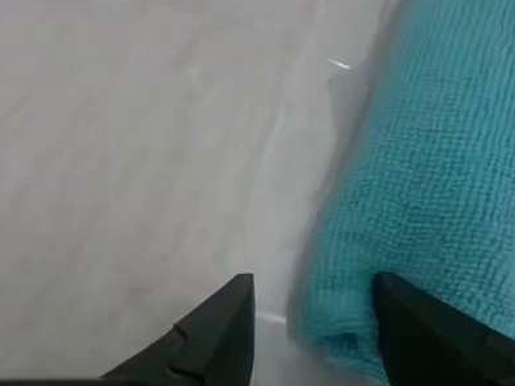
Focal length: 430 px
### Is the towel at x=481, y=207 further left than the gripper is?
No

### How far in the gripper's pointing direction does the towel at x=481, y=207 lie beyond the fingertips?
0.5 in

